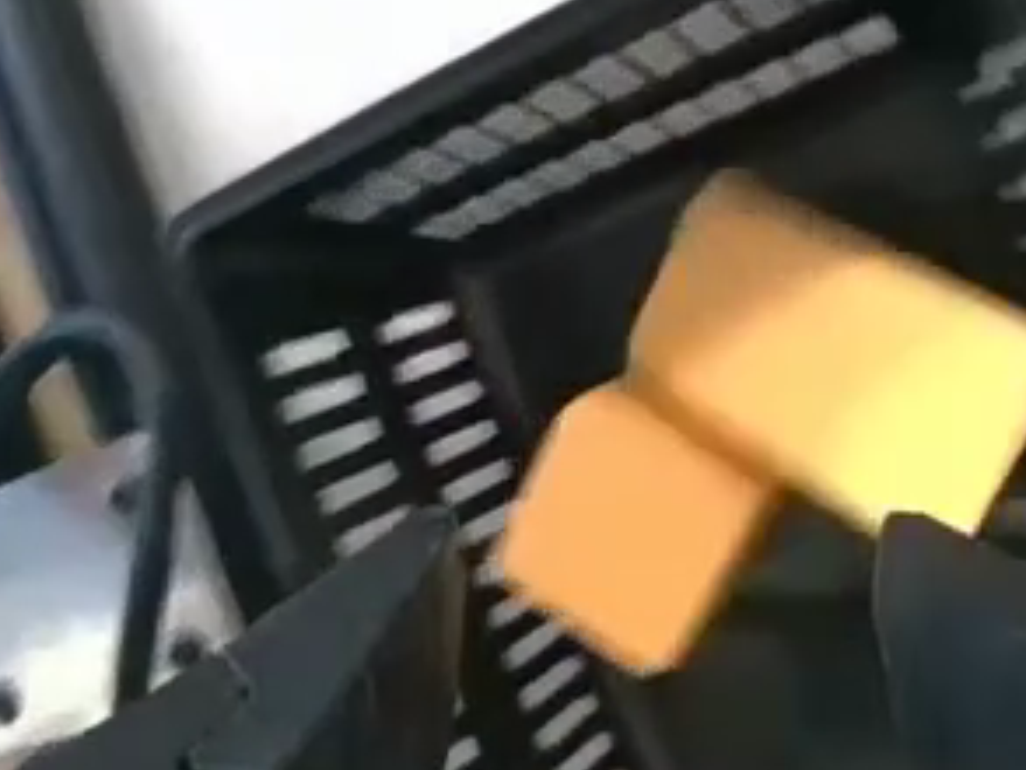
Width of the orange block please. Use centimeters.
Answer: 3.1
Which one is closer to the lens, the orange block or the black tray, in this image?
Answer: orange block
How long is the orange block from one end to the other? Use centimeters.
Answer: 4.9
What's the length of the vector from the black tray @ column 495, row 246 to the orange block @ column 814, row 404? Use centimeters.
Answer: 6.7
